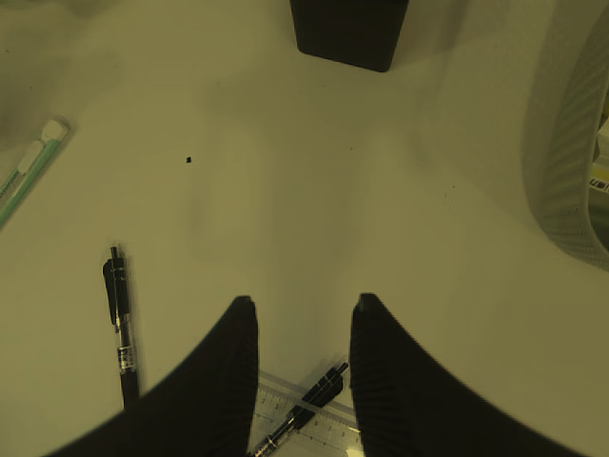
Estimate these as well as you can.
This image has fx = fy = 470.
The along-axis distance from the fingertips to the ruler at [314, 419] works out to 14.6 cm.
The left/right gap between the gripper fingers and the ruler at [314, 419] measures 1.1 cm right.
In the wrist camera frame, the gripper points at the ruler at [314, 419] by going down.
